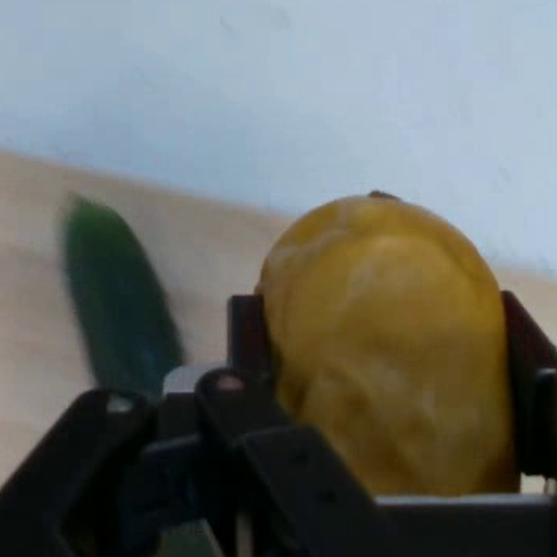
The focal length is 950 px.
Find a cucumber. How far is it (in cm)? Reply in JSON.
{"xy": [119, 298], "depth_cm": 38.1}
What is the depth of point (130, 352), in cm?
37.3
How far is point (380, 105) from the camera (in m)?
0.452
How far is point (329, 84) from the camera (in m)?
0.460
